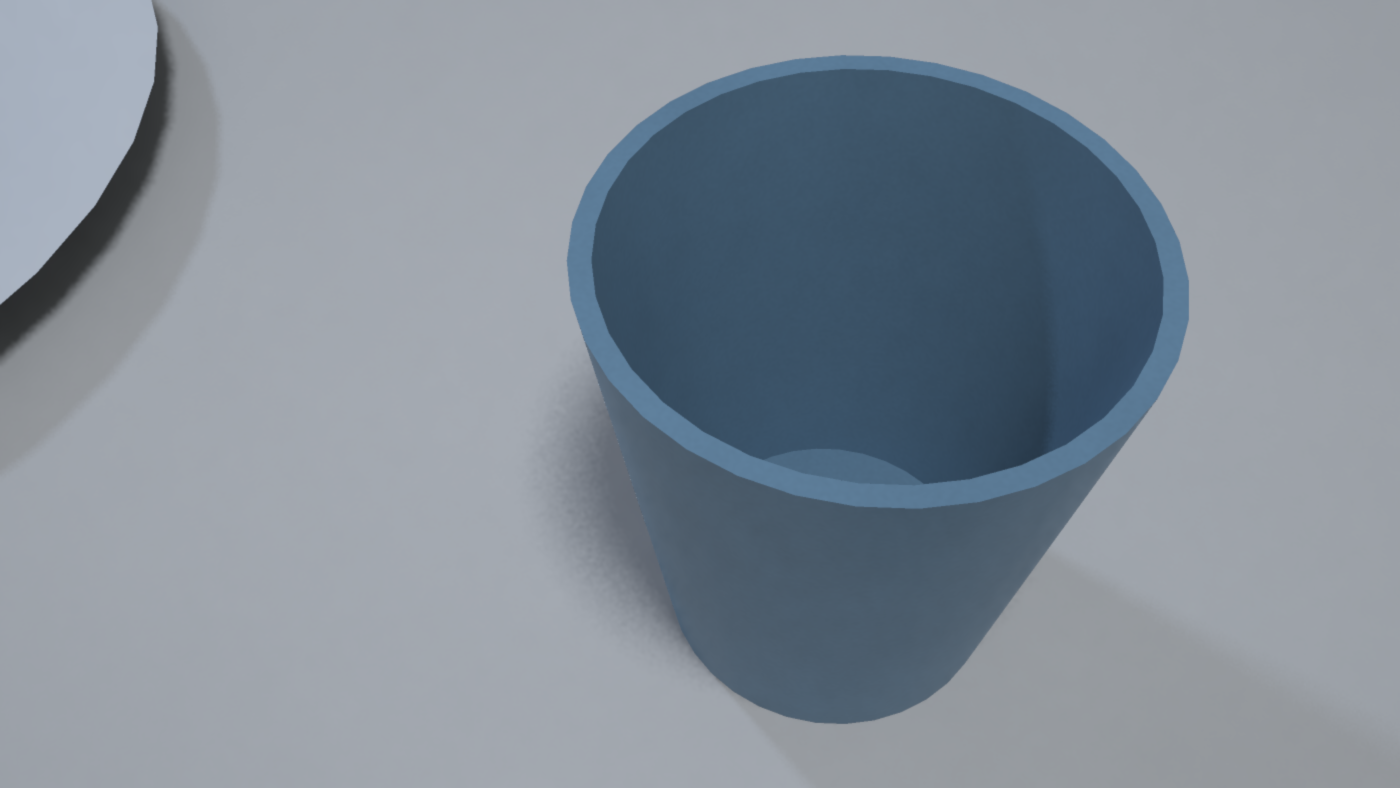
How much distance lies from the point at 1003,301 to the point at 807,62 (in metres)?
0.046

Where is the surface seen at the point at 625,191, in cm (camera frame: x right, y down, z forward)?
(-1.0, -2.7, 18.1)

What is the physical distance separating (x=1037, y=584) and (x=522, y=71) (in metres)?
0.164

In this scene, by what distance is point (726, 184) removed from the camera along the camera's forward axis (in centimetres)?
19.8

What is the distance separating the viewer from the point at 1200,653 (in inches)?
8.76

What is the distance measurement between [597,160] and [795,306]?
9.1cm

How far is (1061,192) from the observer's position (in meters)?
0.188

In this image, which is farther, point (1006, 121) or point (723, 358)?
point (723, 358)

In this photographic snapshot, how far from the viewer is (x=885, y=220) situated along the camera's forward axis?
8.18 inches

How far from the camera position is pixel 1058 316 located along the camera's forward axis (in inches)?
7.68

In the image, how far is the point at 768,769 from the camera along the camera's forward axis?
21.0 centimetres

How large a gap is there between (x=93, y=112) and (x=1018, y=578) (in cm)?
21.1

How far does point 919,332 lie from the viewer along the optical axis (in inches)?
8.64

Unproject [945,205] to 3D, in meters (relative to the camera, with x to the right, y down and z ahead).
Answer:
(0.036, -0.028, 0.203)

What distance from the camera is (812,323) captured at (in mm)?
222

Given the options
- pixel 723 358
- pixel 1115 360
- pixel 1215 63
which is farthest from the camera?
pixel 1215 63

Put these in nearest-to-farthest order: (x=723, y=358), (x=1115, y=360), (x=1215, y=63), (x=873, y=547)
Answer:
(x=873, y=547) < (x=1115, y=360) < (x=723, y=358) < (x=1215, y=63)

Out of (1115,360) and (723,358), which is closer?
(1115,360)

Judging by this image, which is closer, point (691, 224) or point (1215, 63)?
point (691, 224)

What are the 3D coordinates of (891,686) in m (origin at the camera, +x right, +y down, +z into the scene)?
(0.028, 0.043, 0.201)

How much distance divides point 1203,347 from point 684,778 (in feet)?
0.426

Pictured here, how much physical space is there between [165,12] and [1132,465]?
0.791 feet

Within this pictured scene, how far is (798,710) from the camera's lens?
211 mm
